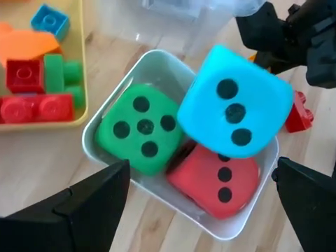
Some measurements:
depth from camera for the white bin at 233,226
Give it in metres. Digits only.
0.246

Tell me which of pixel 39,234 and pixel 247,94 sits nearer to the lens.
pixel 39,234

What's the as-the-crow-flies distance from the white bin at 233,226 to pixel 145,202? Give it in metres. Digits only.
0.118

